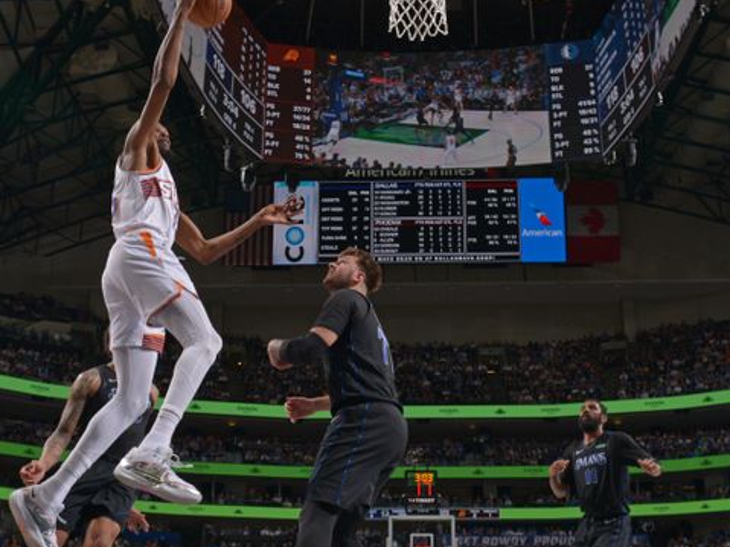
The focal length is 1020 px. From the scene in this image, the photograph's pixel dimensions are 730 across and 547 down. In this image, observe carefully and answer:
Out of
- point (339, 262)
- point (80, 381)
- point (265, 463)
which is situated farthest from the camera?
point (265, 463)

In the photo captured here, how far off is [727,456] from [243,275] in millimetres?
19058

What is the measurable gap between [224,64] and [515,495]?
2467cm

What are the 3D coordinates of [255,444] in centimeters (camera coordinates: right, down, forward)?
(-422, 655, 3905)

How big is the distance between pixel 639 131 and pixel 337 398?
28.2 metres

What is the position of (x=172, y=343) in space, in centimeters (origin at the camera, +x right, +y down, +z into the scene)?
(-725, 265, 3831)

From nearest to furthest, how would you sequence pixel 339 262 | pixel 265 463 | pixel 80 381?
pixel 339 262 < pixel 80 381 < pixel 265 463

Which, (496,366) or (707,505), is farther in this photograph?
(496,366)

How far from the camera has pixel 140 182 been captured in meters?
5.58

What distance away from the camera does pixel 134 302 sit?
5393 mm

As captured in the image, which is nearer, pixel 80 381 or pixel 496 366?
pixel 80 381

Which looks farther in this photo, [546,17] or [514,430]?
[514,430]

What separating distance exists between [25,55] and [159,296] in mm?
24730

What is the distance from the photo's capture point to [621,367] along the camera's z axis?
1590 inches

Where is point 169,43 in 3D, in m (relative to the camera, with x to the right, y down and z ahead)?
(-1.03, -1.22, 5.37)

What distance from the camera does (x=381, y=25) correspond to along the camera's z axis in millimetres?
30911

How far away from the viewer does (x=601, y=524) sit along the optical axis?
8.79m

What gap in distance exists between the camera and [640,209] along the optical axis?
136ft

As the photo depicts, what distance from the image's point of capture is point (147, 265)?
210 inches

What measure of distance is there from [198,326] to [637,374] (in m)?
35.8

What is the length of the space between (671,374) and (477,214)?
1475cm

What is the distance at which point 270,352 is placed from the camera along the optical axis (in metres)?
5.28

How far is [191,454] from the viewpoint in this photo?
37.1 metres
